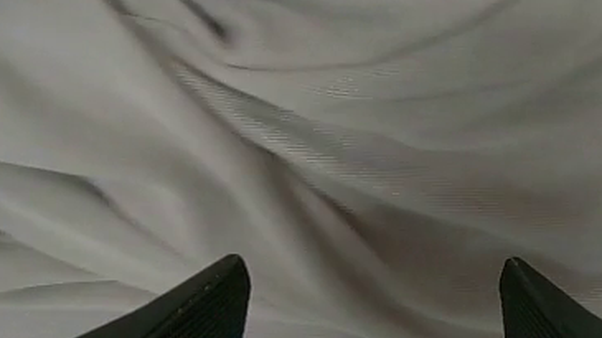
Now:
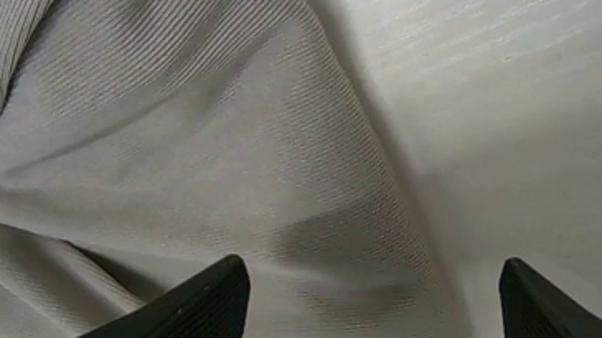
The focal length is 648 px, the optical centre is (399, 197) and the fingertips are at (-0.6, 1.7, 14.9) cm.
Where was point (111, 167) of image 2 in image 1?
[421, 125]
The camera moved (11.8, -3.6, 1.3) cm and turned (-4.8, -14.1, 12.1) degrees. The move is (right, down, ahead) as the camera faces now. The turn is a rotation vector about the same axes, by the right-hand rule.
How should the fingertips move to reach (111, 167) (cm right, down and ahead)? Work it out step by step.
Match in image 1: (421, 125)
Lens distortion: small
With the camera's turn undone = (421, 125) rotated by (4.8, 14.1, -12.1) degrees = (563, 45)
Parallax in x = 563 - 111 = 452 px
Pixels from centre = 563 - 399 = 164 px
Depth = (focal length · move right - pixels from centre · move ahead) / parallax = (648 · 11.8 - 164 · 1.3) / 452 = (7646.4 - 213.2) / 452 = 7433.2 / 452 = 16.4 cm
Right of the camera = (x - centre x) · depth / focal length = (111 - 399) · 16.4 / 648 = -7.3 cm
Down from the camera = (y - centre y) · depth / focal length = (167 - 197) · 16.4 / 648 = -0.8 cm
From the fingertips = (right, down, depth) - fingertips = (-7.3, -0.8, 16.4) - (-0.6, 1.7, 14.9) = (-6.7, -2.5, 1.5) cm
Between the fingers? no
